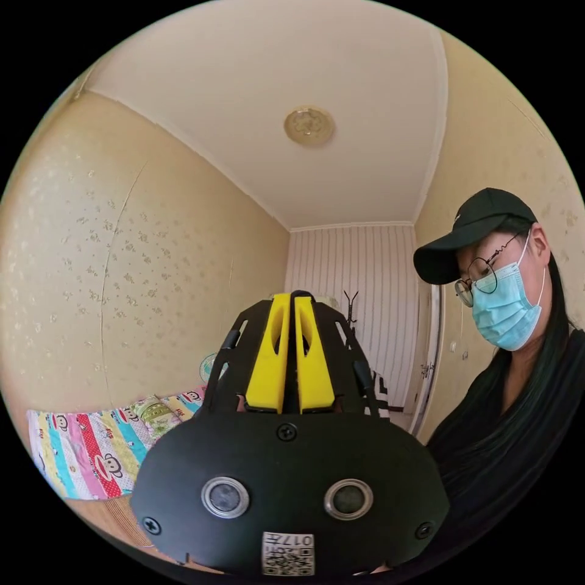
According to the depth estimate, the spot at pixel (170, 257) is 1.26 m from the camera.
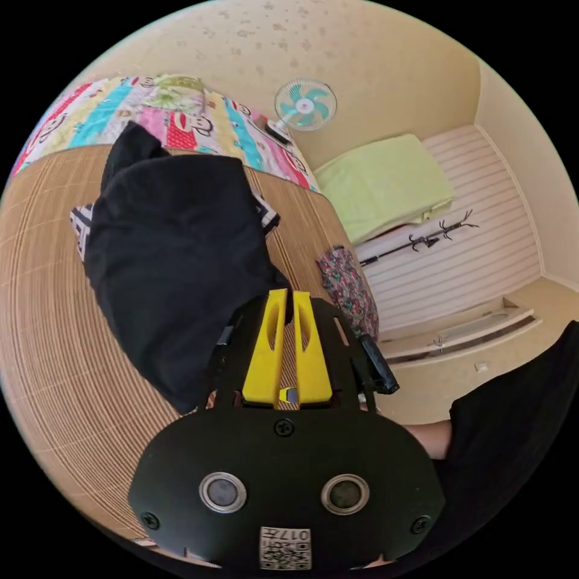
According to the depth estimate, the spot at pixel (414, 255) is 1.67 m from the camera.
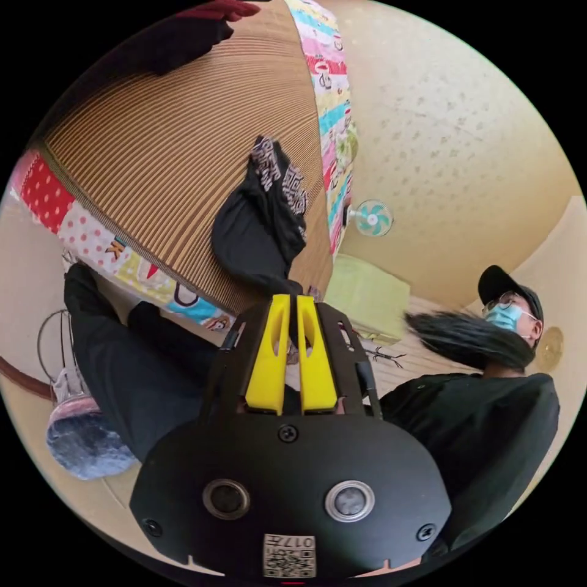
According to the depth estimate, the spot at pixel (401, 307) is 2.30 m from the camera.
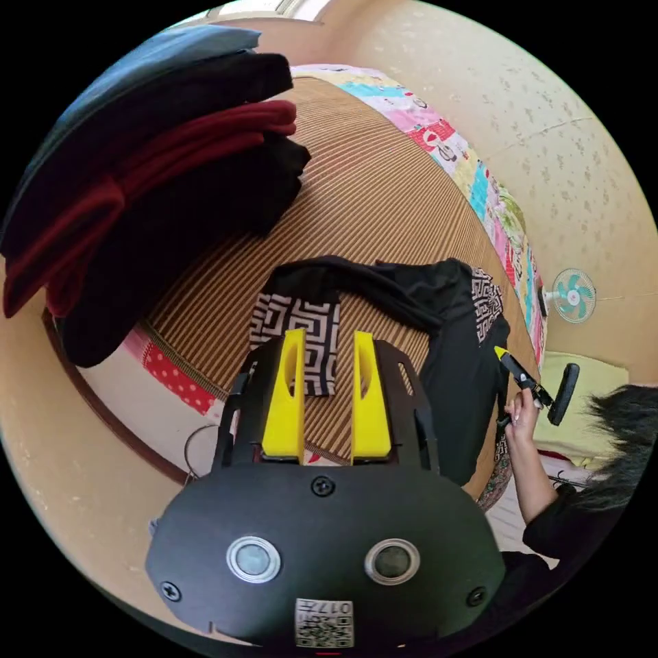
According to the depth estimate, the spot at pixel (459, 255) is 0.37 m from the camera.
